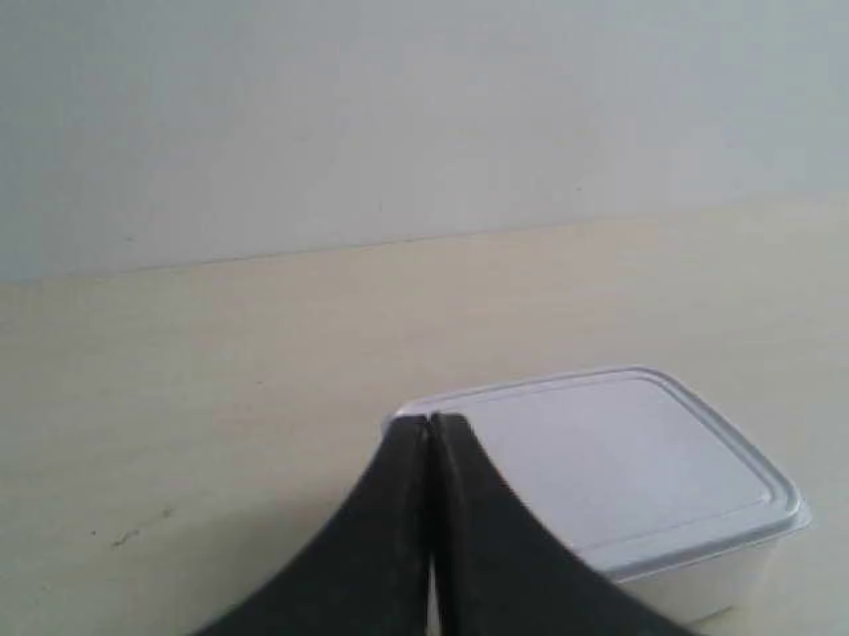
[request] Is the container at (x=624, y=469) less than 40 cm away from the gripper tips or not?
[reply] yes
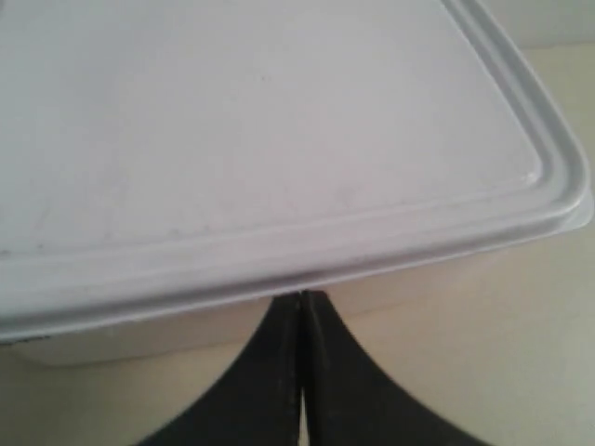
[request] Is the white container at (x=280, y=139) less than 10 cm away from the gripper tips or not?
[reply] yes
